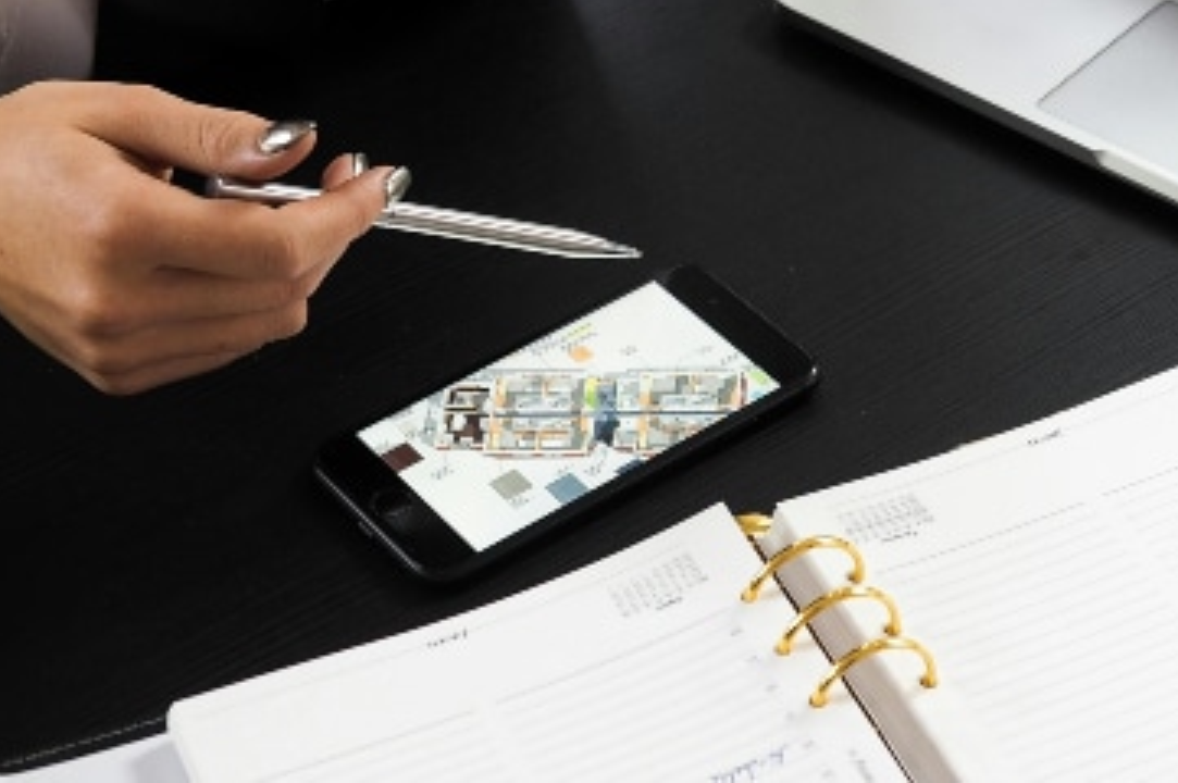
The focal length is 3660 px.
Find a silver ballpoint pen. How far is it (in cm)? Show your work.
Pixel: (445, 223)
Endpoints: (203, 184), (637, 256)
Size in the image = sqrt((637 - 203)^2 + (256 - 184)^2) = 440 px
Actual size: about 12.1 cm
Depth = focal length * actual size / size in the image = 3660 * 12.1 / 440 = 100.7 cm
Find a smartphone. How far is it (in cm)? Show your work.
Pixel: (566, 422)
Endpoints: (357, 513), (775, 331)
Size in the image = sqrt((775 - 357)^2 + (513 - 331)^2) = 456 px
Actual size: about 12.2 cm
Depth = focal length * actual size / size in the image = 3660 * 12.2 / 456 = 97.9 cm
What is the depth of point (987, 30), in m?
1.10
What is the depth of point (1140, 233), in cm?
104.0
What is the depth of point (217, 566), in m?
0.95
